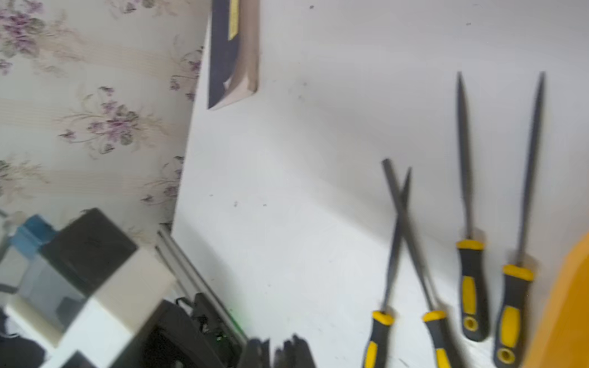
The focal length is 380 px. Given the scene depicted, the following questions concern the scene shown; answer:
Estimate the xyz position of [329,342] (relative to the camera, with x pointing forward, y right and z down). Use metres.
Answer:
(0.384, 0.032, 0.141)

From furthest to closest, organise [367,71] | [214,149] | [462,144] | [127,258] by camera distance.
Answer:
[214,149]
[367,71]
[462,144]
[127,258]

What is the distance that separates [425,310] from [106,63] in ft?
1.913

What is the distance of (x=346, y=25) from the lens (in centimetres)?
37.4

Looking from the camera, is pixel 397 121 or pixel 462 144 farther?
pixel 397 121

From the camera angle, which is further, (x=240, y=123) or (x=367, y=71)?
(x=240, y=123)

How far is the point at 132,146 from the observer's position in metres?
0.670

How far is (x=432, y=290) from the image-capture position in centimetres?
30.4

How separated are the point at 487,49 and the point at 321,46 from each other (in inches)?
6.95

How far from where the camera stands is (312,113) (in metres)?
0.409

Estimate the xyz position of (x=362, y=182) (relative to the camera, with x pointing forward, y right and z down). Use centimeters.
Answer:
(35.5, 6.1, -0.3)

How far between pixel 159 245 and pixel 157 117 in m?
0.233

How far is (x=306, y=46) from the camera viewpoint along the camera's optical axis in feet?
1.377

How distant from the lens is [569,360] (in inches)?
8.27

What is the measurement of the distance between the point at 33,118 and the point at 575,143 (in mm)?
675

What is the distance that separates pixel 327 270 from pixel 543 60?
24.3cm

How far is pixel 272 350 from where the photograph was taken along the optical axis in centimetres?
45.1

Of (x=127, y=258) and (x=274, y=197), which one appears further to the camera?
(x=274, y=197)

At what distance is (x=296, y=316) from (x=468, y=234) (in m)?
0.211

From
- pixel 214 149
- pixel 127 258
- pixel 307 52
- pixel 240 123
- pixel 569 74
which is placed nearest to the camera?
pixel 127 258

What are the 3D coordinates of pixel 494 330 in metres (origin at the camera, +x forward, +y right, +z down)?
(0.270, 0.131, 0.089)

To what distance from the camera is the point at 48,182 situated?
0.609 meters

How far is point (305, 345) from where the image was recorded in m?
0.095
